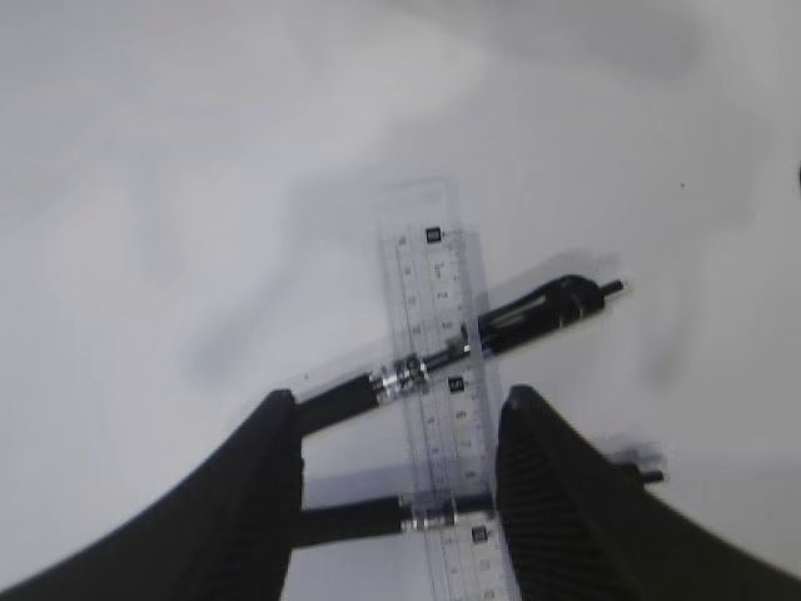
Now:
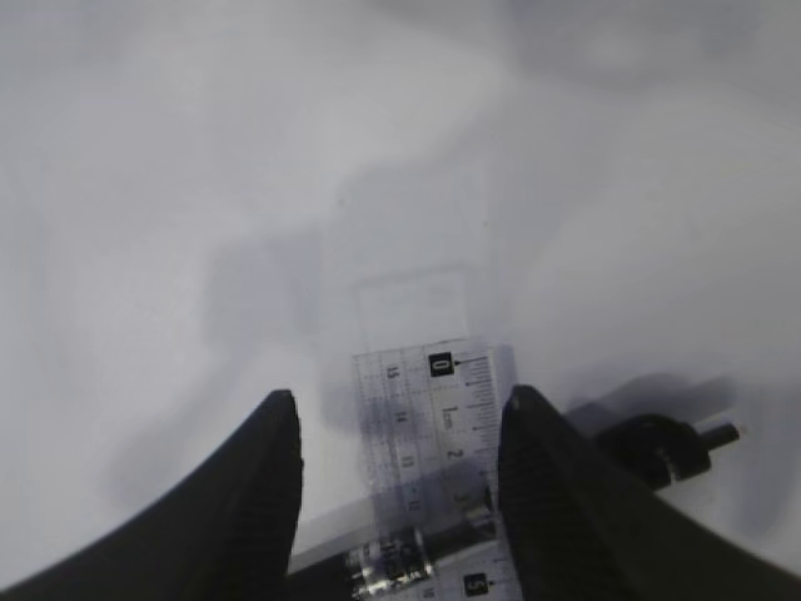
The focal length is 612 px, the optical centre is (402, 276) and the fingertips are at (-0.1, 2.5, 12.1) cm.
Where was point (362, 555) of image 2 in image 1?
[381, 370]
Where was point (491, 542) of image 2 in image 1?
[466, 358]
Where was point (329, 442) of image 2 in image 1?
[358, 300]
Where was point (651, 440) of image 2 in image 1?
[569, 290]
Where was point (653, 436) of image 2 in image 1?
[571, 288]
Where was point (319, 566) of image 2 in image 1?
[350, 384]
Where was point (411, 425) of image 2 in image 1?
[414, 280]
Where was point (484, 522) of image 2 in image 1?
[462, 348]
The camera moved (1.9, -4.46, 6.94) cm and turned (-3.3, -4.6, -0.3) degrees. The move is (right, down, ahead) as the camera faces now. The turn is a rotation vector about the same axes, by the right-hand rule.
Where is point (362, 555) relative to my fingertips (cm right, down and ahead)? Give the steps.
Match in image 1: (381, 370)
Lens distortion: small
Corrected for the turn = (381, 370) rotated by (3.3, 4.6, 0.3) degrees = (430, 334)
Disparity in y = 334 − 555 = -221 px
Pixels from centre = 334 − 276 = 58 px
Depth = (focal length × move down − pixels from centre × move ahead) / disparity = (612 × (-4.46) − 58 × 6.94) / (-221) = (-2729.52 − 402.52) / (-221) = -3132.04 / (-221) = 14.2 cm
Right of the camera = (x − centre x) × depth / focal length = (362 − 402) × 14.2 / 612 = -0.9 cm
Down from the camera = (y − centre y) × depth / focal length = (555 − 276) × 14.2 / 612 = 6.5 cm
From the fingertips = (right, down, depth) − fingertips = (-0.9, 6.5, 14.2) − (-0.1, 2.5, 12.1) = (-0.8, 4.0, 2.1) cm
Between the fingers? no
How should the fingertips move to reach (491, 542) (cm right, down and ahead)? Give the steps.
Match in image 1: (466, 358)
Lens distortion: small
Corrected for the turn = (466, 358) rotated by (3.3, 4.6, 0.3) degrees = (515, 324)
Disparity in y = 324 − 542 = -218 px
Pixels from centre = 324 − 276 = 48 px
Depth = (focal length × move down − pixels from centre × move ahead) / disparity = (612 × (-4.46) − 48 × 6.94) / (-218) = (-2729.52 − 333.12) / (-218) = -3062.64 / (-218) = 14.0 cm
Right of the camera = (x − centre x) × depth / focal length = (491 − 402) × 14.0 / 612 = 2.0 cm
Down from the camera = (y − centre y) × depth / focal length = (542 − 276) × 14.0 / 612 = 6.1 cm
From the fingertips = (right, down, depth) − fingertips = (2.0, 6.1, 14.0) − (-0.1, 2.5, 12.1) = (2.1, 3.6, 1.9) cm
Between the fingers? no
